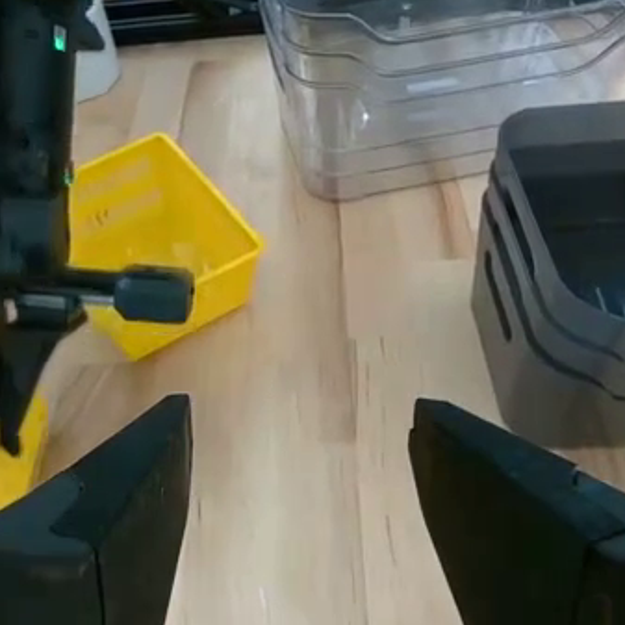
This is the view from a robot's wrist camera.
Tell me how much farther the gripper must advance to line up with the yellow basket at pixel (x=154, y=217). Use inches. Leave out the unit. 14.1
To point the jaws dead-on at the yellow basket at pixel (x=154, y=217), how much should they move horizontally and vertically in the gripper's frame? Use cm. 8.6 to the left, 3.6 down
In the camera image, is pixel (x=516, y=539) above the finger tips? no
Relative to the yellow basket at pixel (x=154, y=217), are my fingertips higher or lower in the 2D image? lower
